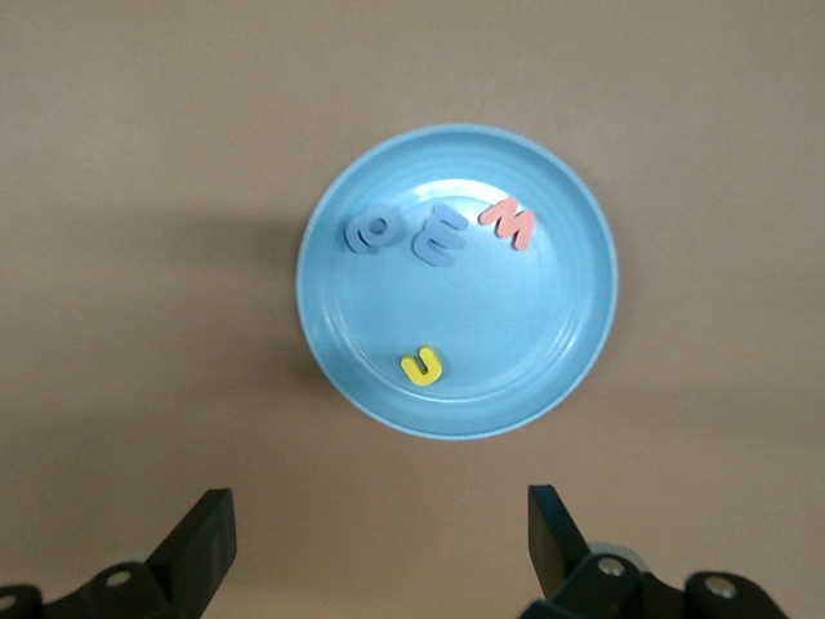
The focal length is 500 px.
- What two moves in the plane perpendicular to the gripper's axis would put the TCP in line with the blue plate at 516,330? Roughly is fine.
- right 8 cm, then up 3 cm
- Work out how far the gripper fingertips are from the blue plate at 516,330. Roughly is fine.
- roughly 19 cm
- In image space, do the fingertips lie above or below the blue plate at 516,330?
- below
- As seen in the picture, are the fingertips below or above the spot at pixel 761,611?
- above
